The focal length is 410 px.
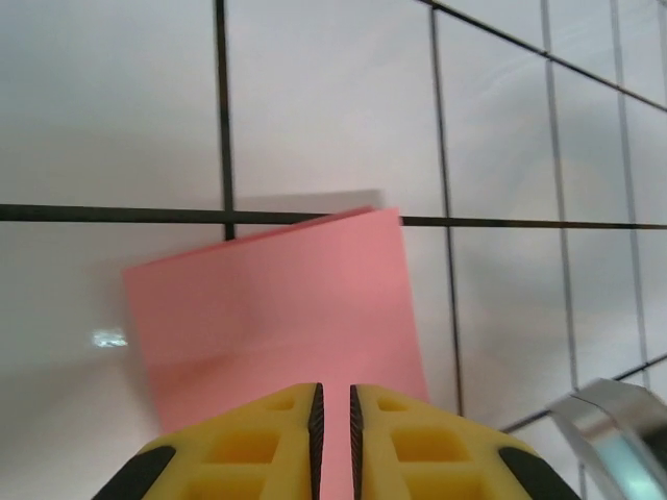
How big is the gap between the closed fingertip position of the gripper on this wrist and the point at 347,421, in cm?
5.7

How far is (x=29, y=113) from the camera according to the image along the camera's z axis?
0.099 metres

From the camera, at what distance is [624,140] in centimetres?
29.7

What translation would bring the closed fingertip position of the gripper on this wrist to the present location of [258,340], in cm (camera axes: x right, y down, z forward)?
(-2.4, -0.7, 3.5)

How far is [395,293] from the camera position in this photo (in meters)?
0.162

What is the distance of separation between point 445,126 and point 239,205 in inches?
4.22

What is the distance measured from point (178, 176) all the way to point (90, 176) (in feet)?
0.074

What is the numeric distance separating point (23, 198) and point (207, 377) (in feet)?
0.216

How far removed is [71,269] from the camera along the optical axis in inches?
4.02

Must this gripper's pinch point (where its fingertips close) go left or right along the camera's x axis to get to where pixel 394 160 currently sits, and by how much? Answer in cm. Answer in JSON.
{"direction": "right", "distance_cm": 2.4}

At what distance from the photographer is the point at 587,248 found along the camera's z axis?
254 millimetres

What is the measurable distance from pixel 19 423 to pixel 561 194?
263 mm

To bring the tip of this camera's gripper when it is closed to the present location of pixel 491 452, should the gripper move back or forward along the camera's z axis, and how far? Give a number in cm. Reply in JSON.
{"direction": "back", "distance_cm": 3.1}

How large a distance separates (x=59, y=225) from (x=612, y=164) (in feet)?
1.059

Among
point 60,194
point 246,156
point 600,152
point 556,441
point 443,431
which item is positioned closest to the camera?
point 443,431

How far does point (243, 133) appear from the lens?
0.427 feet

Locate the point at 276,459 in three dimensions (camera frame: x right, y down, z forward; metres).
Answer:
(-0.008, 0.031, 0.062)

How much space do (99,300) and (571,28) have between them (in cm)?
30.6

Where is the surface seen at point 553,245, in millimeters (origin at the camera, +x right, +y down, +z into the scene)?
(126, -4, 232)

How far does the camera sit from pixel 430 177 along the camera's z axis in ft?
0.583

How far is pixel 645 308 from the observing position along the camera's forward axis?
298mm

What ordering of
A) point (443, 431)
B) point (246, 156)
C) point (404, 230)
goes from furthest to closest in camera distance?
point (404, 230) > point (246, 156) > point (443, 431)

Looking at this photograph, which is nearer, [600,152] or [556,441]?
[556,441]

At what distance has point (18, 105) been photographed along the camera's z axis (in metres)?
0.098

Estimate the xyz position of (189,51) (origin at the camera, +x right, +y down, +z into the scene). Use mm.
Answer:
(-43, -60, 122)

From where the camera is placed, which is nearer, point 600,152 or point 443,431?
point 443,431

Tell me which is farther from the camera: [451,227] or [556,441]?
[556,441]
